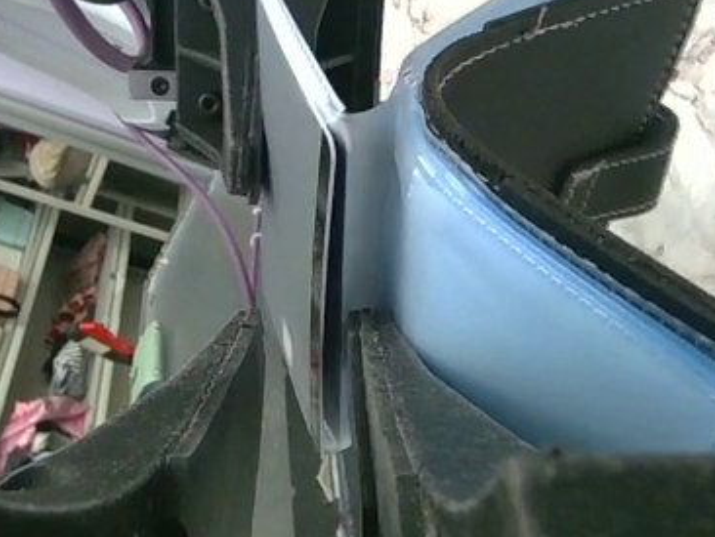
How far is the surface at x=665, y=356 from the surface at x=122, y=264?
2.98 m.

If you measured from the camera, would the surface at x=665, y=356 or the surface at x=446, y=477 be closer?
The surface at x=446, y=477.

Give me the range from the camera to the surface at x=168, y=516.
0.07 m.

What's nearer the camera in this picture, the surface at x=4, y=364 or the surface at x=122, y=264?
The surface at x=4, y=364.

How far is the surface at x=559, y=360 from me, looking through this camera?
0.11 m.

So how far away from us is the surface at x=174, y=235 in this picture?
1.12 m.

